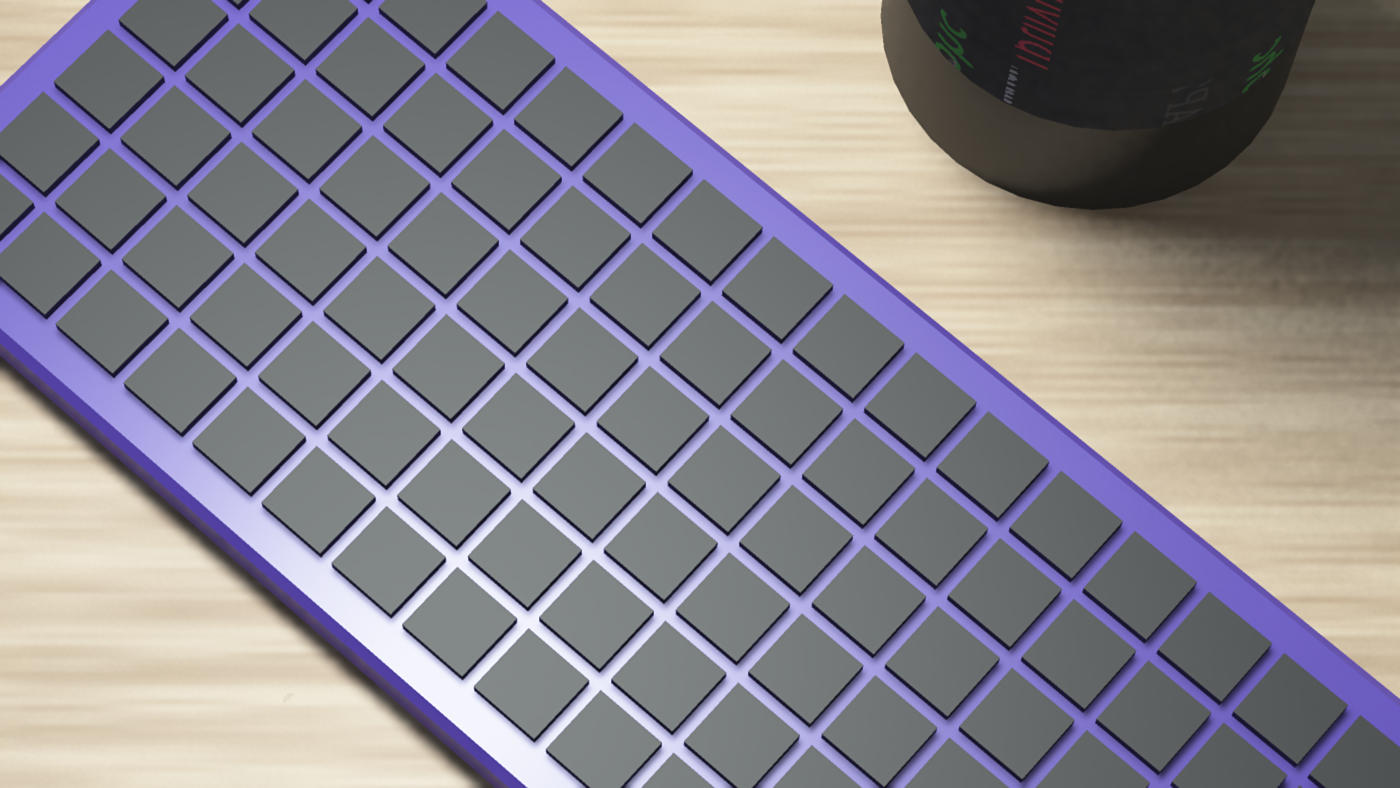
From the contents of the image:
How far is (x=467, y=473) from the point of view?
829mm

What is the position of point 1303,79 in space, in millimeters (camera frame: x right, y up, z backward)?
(128, 67, -882)

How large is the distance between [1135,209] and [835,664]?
124mm

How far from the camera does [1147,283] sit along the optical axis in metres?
0.864

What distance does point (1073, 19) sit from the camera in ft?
2.592

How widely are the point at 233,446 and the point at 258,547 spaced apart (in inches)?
0.83

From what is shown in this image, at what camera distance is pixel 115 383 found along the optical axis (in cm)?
83.7

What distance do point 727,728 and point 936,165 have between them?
0.447ft

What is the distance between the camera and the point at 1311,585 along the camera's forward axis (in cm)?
84.1

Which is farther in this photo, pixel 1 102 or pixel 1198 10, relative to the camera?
pixel 1 102

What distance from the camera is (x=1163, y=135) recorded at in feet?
2.750

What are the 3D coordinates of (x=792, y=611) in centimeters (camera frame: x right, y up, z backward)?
(1.8, -4.3, -82.3)

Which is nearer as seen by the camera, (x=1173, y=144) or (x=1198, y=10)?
(x=1198, y=10)

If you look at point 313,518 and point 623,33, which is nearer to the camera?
point 313,518

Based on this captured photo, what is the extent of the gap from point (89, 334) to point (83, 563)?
4.6cm

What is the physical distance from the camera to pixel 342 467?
2.729ft

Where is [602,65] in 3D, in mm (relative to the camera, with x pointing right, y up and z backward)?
(-20, 68, -864)

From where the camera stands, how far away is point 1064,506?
2.718ft

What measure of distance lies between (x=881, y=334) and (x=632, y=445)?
0.182 ft

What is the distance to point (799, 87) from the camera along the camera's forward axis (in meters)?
0.879
